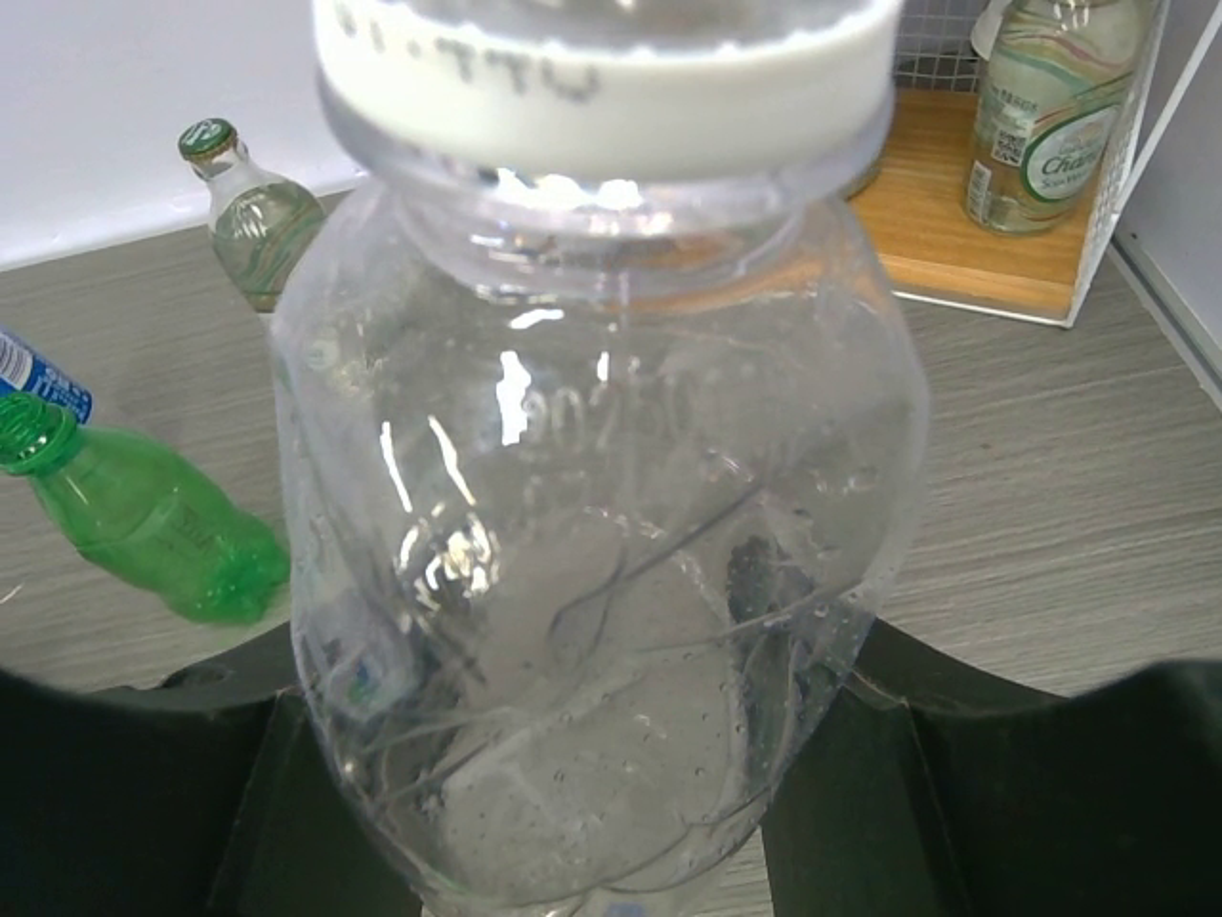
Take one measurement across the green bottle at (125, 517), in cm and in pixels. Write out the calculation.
Actual size: about 5.6 cm
Edge pixels: (98, 564), (167, 449)
Size in pixels = sqrt((167 - 98)^2 + (564 - 449)^2) = 134 px
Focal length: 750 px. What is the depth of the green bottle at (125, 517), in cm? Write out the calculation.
Distance from the camera = focal length * actual size / size in pixels = 750 * 5.6 / 134 = 31.3 cm
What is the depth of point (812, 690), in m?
0.086
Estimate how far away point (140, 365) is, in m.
0.527
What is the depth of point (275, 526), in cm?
42.7
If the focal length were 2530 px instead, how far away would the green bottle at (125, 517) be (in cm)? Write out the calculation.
Distance from the camera = focal length * actual size / size in pixels = 2530 * 5.6 / 134 = 105.7 cm
